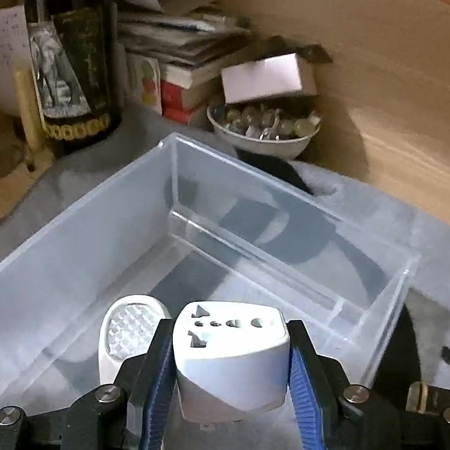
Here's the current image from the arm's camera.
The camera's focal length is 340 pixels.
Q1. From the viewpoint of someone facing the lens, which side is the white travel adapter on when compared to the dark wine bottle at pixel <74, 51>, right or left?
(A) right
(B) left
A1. (B)

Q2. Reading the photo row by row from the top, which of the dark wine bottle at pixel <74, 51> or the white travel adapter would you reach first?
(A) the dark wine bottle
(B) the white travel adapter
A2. (A)

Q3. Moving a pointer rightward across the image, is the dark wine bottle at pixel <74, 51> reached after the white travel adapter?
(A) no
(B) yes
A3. (A)

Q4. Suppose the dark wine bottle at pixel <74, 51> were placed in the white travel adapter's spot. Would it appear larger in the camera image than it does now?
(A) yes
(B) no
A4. (A)

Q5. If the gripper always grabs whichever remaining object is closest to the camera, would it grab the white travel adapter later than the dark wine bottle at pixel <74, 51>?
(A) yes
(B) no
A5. (B)

